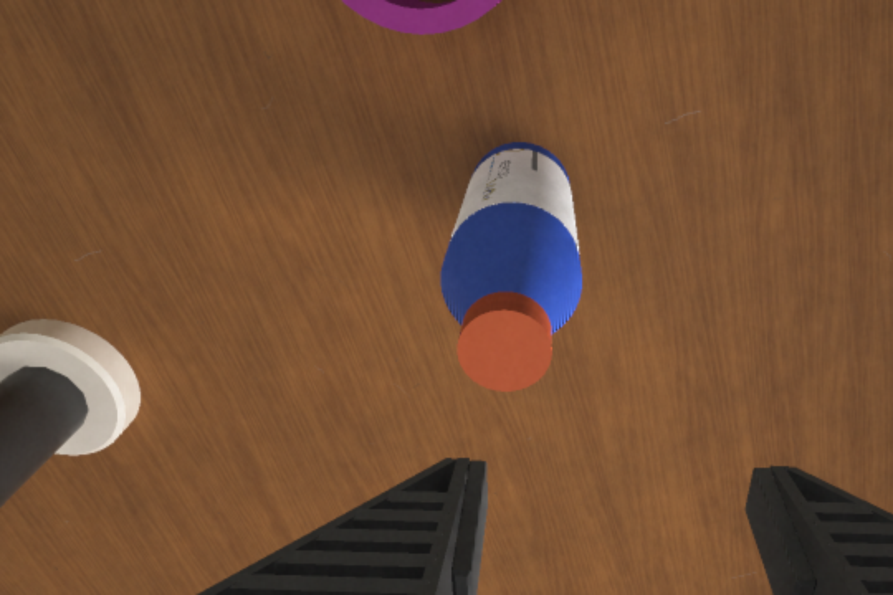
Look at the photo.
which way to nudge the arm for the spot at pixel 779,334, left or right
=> My answer: right.
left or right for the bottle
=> For the bottle, it's left.
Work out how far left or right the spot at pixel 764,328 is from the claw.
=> Approximately 11.7 cm right.
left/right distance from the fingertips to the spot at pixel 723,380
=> Roughly 9.8 cm right for the spot at pixel 723,380.
